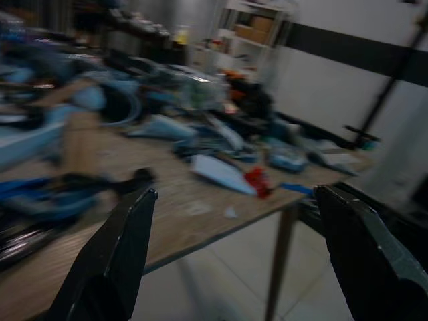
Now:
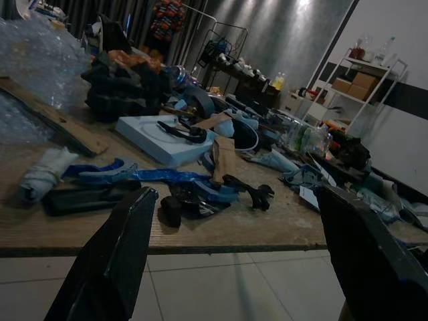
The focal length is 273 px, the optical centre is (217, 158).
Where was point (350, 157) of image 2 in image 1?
[256, 105]
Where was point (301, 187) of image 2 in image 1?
[198, 156]
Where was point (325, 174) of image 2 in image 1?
[226, 132]
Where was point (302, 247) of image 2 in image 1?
[197, 246]
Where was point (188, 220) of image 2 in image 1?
out of view
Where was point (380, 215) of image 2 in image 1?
[289, 166]
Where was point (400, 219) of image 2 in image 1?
[308, 163]
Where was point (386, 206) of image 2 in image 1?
[295, 154]
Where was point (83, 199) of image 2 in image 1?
out of view
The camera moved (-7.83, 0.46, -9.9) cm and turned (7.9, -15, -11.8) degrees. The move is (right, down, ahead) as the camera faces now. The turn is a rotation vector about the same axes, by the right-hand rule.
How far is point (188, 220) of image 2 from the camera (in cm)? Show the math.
Match in image 1: out of view, so can't triangulate
Estimated depth ≈ 28.1 cm
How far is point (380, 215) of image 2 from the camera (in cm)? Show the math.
Match in image 1: (289, 166)
Lens distortion: small
Corrected for the turn = (289, 166) rotated by (-7.9, 15, 11.8) degrees = (367, 232)
Parallax in y = 232 - 215 = 17 px
Pixels from centre = 232 - 158 = 74 px
Depth = (focal length × move down - pixels from centre × move ahead) / parallax = (273 × 0.46 - 74 × (-9.9)) / 17 = (125.58 - (-732.6)) / 17 = 858.18 / 17 = 50.5 cm
